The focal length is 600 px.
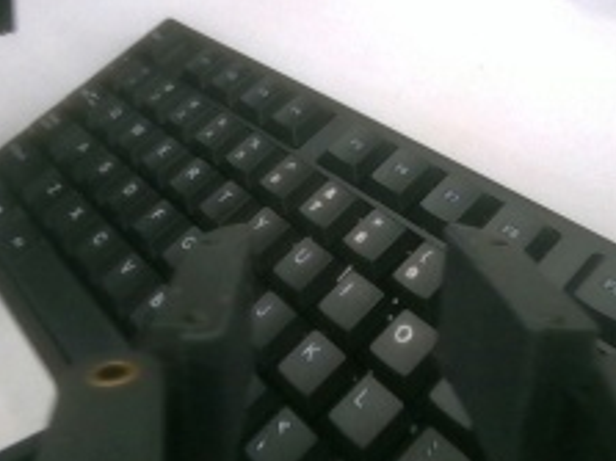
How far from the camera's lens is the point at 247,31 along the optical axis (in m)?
0.285

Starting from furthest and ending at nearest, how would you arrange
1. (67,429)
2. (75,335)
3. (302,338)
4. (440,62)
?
(440,62) → (75,335) → (302,338) → (67,429)

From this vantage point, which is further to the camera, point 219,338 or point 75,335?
point 75,335

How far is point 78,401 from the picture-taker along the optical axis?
6.2 cm

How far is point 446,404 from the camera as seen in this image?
0.135 metres

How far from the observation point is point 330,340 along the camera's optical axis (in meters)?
0.159

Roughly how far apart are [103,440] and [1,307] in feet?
0.605

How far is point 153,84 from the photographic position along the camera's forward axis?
24.1 centimetres

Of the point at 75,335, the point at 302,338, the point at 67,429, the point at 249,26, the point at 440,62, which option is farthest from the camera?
the point at 249,26

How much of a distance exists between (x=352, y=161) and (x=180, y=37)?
0.385 feet

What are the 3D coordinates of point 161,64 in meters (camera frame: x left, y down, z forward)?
(0.062, -0.070, 0.253)

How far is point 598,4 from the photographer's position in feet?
0.777

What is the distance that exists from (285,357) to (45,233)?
0.112 meters

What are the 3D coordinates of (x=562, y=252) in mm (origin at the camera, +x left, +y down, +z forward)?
(-64, 6, 153)

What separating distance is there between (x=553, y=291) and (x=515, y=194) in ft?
0.297

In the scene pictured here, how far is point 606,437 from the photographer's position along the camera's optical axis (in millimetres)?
64

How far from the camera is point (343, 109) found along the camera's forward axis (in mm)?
205

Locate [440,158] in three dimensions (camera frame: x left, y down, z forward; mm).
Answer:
(-39, -21, 180)

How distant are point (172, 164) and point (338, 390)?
0.104m

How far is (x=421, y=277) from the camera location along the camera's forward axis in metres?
0.156

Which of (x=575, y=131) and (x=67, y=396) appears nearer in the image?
(x=67, y=396)

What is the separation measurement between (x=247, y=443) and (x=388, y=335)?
0.043 metres

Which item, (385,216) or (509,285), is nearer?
(509,285)
